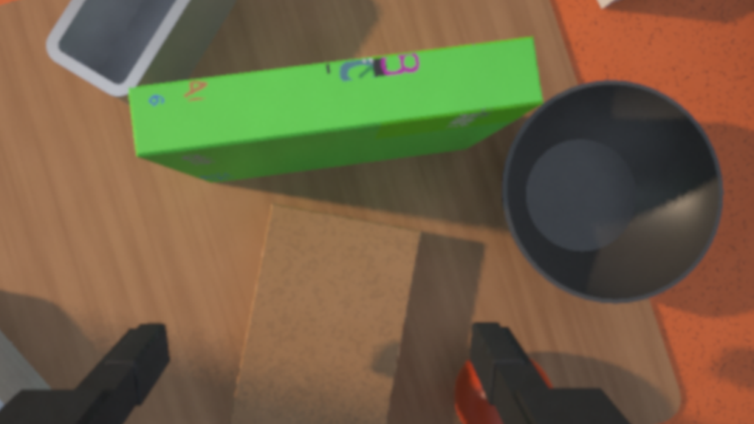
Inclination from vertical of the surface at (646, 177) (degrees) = 47
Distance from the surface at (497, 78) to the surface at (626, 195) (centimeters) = 11
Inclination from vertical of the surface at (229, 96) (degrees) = 90
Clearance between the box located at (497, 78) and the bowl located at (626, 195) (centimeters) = 1
